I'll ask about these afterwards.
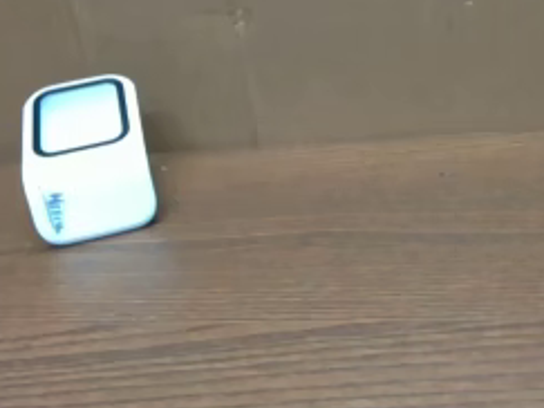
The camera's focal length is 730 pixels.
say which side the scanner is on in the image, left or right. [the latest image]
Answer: left
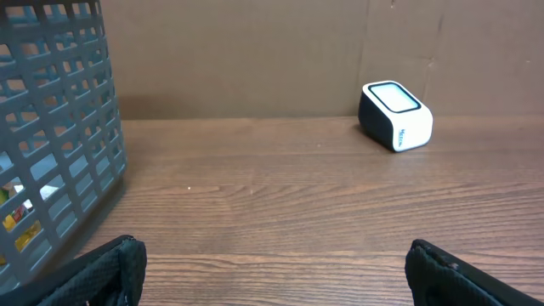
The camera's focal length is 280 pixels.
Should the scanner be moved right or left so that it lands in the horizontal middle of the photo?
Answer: left
